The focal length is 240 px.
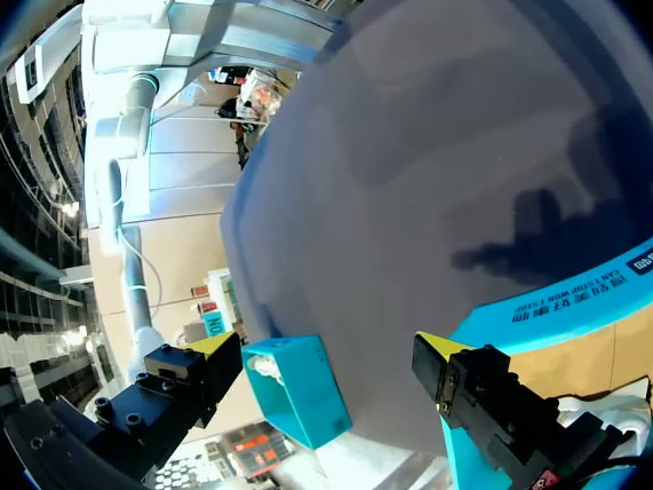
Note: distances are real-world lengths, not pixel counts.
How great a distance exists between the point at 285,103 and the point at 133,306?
2.510ft

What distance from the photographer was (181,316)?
195.0 cm

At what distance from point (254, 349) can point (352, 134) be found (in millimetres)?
630

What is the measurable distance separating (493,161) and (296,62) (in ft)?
2.759

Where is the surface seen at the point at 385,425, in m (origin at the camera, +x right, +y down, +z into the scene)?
(0.140, 0.426, 0.443)

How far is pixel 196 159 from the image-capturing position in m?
2.338

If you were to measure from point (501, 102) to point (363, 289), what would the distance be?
1.319 feet

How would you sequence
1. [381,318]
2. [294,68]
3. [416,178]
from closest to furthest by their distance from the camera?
1. [416,178]
2. [381,318]
3. [294,68]

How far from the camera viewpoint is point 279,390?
0.808 m

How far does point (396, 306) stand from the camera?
0.403 meters

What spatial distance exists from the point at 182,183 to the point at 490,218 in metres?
2.683

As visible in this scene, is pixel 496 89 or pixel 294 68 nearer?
pixel 496 89

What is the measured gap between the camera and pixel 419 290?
14.35 inches

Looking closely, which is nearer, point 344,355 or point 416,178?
point 416,178

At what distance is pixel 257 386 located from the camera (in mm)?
772

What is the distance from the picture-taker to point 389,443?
43.8 cm

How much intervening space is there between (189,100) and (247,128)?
99.3 cm

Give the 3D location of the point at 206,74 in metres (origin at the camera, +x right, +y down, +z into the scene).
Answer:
(-1.407, -1.986, 2.051)

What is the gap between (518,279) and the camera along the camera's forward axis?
0.777 feet

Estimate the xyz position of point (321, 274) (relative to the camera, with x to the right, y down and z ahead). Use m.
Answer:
(-0.011, 0.068, 0.560)

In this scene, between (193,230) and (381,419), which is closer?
(381,419)

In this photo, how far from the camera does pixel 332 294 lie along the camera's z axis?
1.773 feet

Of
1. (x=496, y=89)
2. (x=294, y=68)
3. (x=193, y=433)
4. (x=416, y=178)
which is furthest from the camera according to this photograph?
(x=193, y=433)
